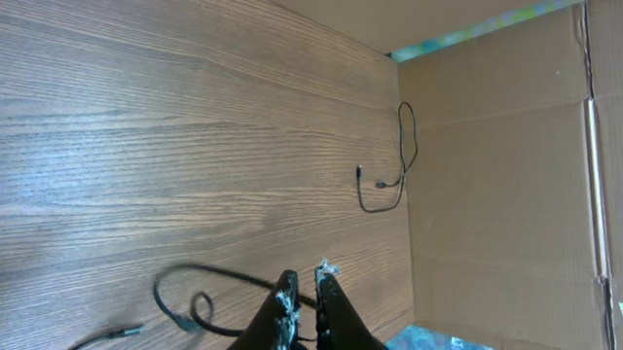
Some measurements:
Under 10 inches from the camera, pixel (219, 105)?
no
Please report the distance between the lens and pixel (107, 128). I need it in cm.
Estimated at 41.5 centimeters.
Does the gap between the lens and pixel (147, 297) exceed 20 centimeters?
yes
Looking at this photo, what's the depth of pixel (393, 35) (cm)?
About 82.5 centimeters from the camera.
